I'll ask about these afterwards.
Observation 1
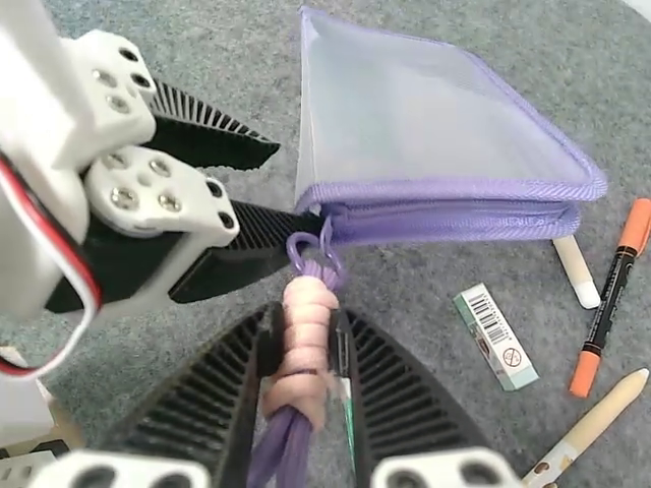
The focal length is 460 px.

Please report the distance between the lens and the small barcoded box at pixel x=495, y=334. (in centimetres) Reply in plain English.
Around 25.4 cm.
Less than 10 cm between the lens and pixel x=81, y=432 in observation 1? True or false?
False
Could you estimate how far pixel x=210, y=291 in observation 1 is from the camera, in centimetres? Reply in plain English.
Around 13.1 cm.
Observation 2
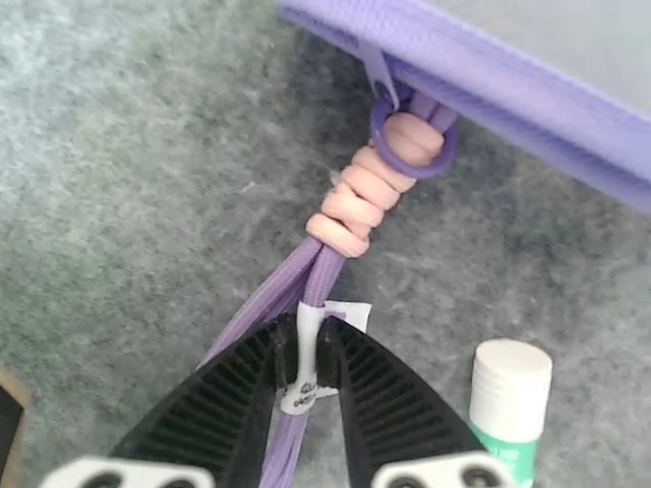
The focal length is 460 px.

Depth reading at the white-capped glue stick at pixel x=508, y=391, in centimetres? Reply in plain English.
Estimated at 12.4 cm.
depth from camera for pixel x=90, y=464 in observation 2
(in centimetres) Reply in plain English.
7.2 cm from the camera.
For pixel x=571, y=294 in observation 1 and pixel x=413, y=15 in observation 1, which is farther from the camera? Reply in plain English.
Pixel x=413, y=15 in observation 1 sits farther back.
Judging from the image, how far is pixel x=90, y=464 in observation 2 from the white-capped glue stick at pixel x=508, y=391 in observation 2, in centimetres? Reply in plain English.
Close to 9.9 cm.
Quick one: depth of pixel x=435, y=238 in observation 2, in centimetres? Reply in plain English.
12.8 cm from the camera.
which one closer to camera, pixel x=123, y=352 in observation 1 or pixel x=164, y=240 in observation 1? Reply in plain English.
I'd say pixel x=164, y=240 in observation 1.
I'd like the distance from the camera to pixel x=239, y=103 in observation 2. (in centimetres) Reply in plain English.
I'd say 11.7 cm.
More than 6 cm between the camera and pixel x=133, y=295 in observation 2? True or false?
True
